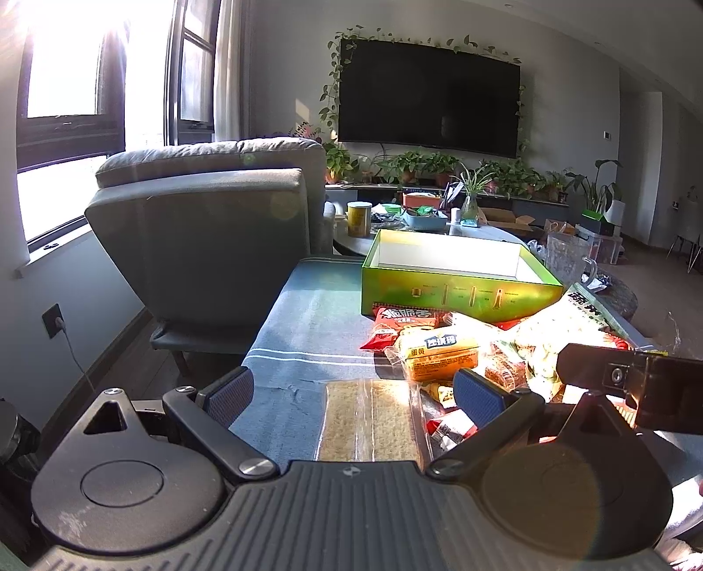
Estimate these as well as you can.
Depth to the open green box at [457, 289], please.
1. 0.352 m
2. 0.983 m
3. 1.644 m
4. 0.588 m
1. 0.352 m
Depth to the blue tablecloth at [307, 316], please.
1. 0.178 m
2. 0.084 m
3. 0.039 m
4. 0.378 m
4. 0.378 m
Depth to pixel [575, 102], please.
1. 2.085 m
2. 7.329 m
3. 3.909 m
1. 2.085 m
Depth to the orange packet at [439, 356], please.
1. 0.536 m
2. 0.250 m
2. 0.250 m
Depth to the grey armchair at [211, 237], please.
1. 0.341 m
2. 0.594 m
2. 0.594 m
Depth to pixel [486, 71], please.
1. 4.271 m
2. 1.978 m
2. 1.978 m
